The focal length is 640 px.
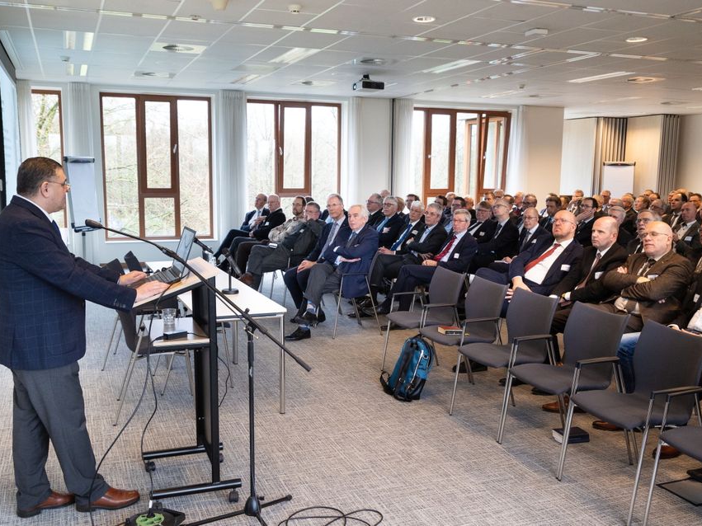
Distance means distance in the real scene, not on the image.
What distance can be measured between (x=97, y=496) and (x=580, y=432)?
9.61 feet

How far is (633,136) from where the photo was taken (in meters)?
17.3

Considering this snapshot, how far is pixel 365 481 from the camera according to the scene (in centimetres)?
349

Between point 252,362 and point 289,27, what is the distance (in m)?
4.91

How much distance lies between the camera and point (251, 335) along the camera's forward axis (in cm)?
275

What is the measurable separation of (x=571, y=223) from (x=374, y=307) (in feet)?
7.92

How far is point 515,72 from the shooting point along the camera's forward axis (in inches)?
385

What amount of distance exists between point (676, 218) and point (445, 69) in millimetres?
4245

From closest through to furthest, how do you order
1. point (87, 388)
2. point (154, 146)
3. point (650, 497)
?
point (650, 497) < point (87, 388) < point (154, 146)

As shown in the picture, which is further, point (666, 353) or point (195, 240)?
point (195, 240)

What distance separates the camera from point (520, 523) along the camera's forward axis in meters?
3.09

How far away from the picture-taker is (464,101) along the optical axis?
13.9 m

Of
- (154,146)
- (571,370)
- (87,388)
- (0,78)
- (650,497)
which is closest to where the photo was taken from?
(650,497)

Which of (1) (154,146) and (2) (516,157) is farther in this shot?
(2) (516,157)

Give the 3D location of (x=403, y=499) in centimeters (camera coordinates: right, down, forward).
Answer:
(27, 123, 331)

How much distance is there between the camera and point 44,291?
2.78 metres

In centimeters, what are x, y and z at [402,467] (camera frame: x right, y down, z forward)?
(30, 118, 368)

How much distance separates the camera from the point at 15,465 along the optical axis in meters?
2.99

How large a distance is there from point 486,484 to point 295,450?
1.14 m

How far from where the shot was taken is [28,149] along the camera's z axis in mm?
10582

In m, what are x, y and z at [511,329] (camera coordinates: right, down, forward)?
(1.16, 0.48, 4.62)

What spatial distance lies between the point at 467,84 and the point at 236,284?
748 centimetres

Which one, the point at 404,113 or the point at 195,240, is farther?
the point at 404,113
